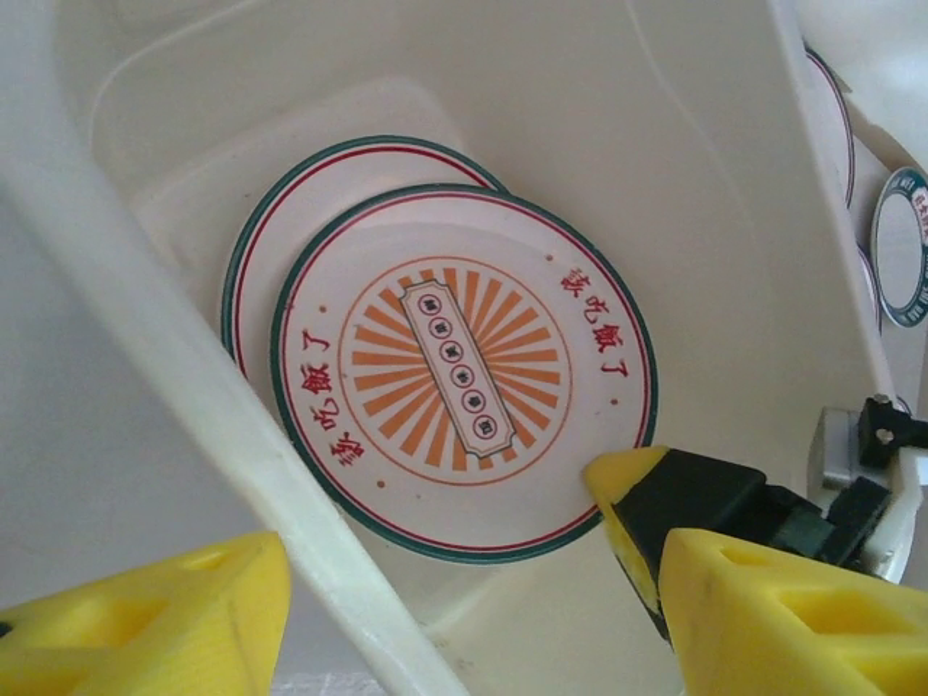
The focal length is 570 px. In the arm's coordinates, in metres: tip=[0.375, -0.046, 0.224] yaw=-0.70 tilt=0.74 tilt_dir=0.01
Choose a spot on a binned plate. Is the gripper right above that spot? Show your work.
Binned plate: pixel (461, 354)
Going straight down, the gripper lands at: (221, 430)
Offset right in the image ≈ 0.097 m
Offset up in the image ≈ 0.034 m
Image right, in the arm's axes = (cos(yaw), sin(yaw)) = (cos(-0.70), sin(-0.70)) = (0.765, -0.644)
Image up, in the arm's axes = (-sin(yaw), cos(yaw)) = (0.644, 0.765)
Move = offset right × image right + offset up × image up = 0.097 × (0.765, -0.644) + 0.034 × (0.644, 0.765) = (0.096, -0.036) m
New position = tip + move = (0.375, -0.046) + (0.096, -0.036) = (0.471, -0.082) m
Length of the move = √(0.096² + (-0.036)²) = 0.103 m
Lined up (within 0.02 m)? 0.103 ≥ 0.02, so no
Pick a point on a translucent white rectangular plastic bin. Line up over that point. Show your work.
Translucent white rectangular plastic bin: pixel (645, 119)
Going straight down, the gripper lands at: (221, 430)
Offset right in the image ≈ 0.156 m
Offset up in the image ≈ 0.136 m
Image right, in the arm's axes = (cos(yaw), sin(yaw)) = (cos(-0.70), sin(-0.70)) = (0.765, -0.644)
Image up, in the arm's axes = (-sin(yaw), cos(yaw)) = (0.644, 0.765)
Move = offset right × image right + offset up × image up = 0.156 × (0.765, -0.644) + 0.136 × (0.644, 0.765) = (0.207, 0.004) m
New position = tip + move = (0.375, -0.046) + (0.207, 0.004) = (0.582, -0.042) m
Length of the move = √(0.207² + 0.004²) = 0.207 m
Lined up before the move (within 0.02 m)? 0.207 ≥ 0.02, so no
